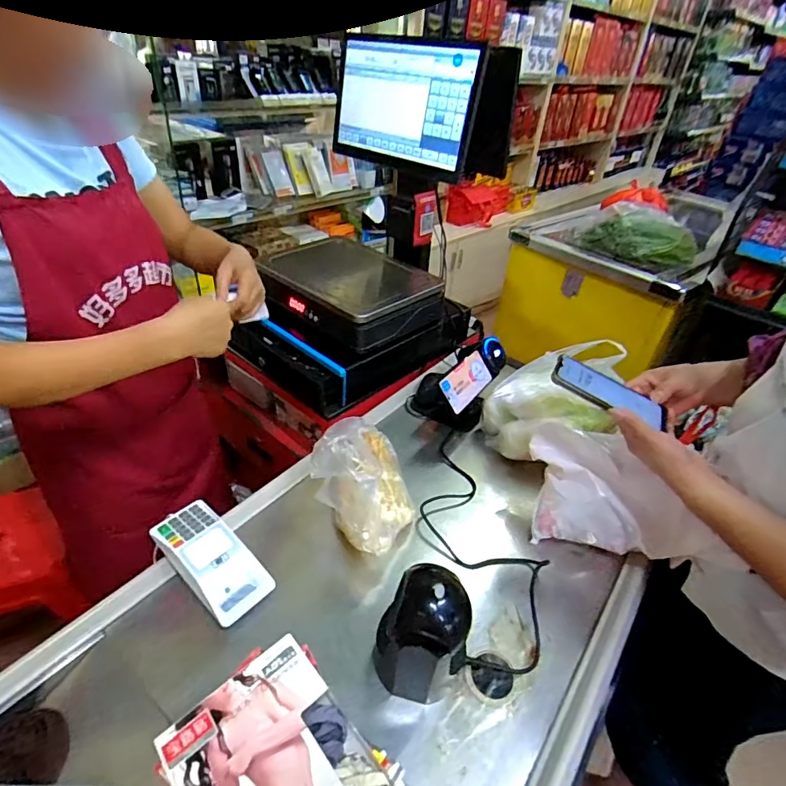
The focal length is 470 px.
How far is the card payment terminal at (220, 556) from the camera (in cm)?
63.9
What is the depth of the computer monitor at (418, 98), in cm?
96.1
